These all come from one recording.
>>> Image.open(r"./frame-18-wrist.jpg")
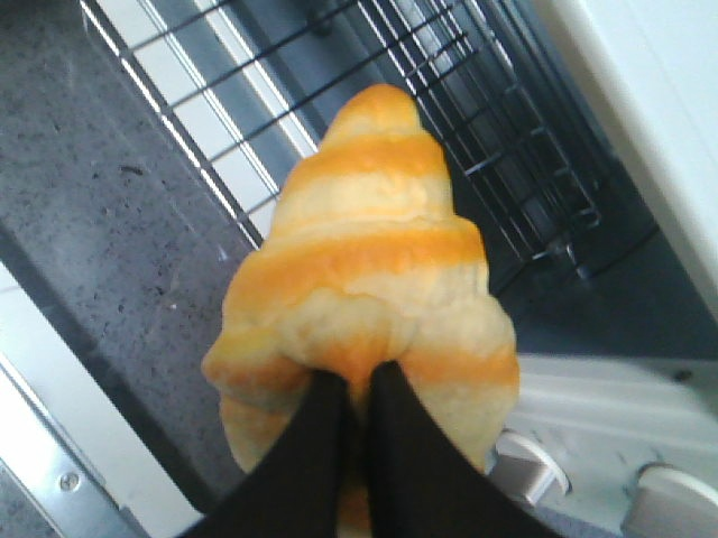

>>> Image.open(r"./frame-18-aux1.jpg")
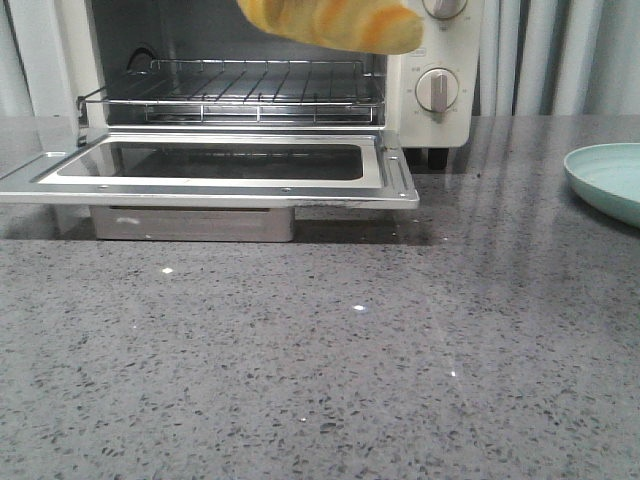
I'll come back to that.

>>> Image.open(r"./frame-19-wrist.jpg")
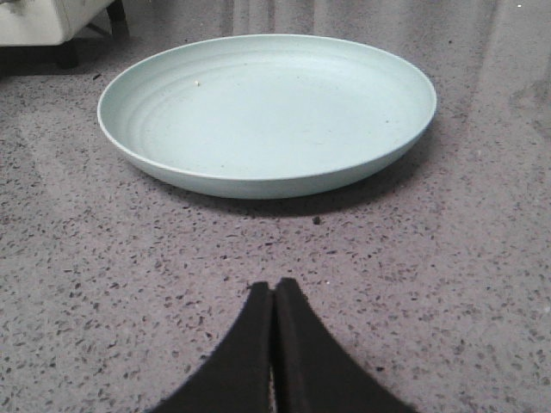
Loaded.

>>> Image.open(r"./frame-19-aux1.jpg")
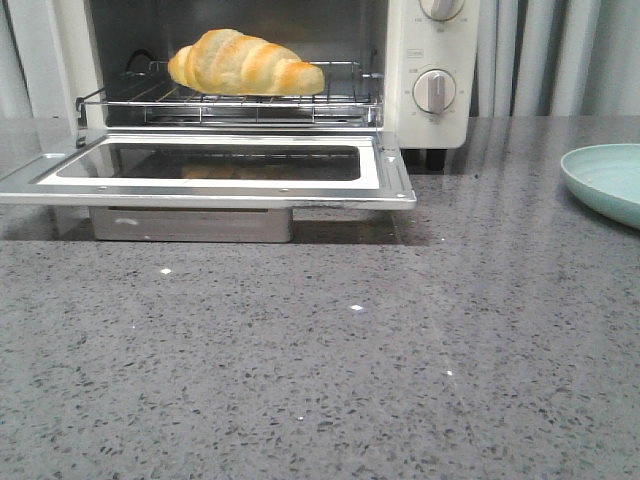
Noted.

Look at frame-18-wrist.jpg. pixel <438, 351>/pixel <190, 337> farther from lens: pixel <190, 337>
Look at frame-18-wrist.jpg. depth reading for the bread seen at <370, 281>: 114 mm
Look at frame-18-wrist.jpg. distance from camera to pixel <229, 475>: 261 mm
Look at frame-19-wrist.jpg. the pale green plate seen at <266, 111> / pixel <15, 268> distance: 172 mm
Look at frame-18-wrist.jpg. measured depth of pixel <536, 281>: 315 mm
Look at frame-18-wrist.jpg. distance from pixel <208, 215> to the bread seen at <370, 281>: 180 mm
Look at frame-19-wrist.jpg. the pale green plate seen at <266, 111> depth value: 285 mm
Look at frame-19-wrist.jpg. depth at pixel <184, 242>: 192 mm
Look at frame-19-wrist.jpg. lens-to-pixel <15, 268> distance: 182 mm
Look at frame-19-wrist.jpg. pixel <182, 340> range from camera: 152 mm
